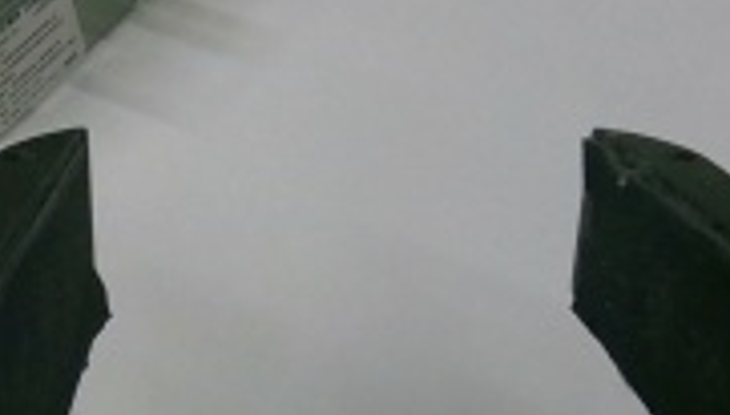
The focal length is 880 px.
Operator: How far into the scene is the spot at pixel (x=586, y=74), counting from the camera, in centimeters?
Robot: It's 22.9 centimeters away.
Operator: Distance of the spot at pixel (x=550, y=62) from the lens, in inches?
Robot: It's roughly 9.1 inches from the lens.
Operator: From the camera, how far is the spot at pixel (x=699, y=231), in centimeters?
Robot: 8.2 centimeters or so.
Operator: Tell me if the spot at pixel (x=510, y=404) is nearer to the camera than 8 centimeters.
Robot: No
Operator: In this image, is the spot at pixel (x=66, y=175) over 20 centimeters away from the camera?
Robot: No
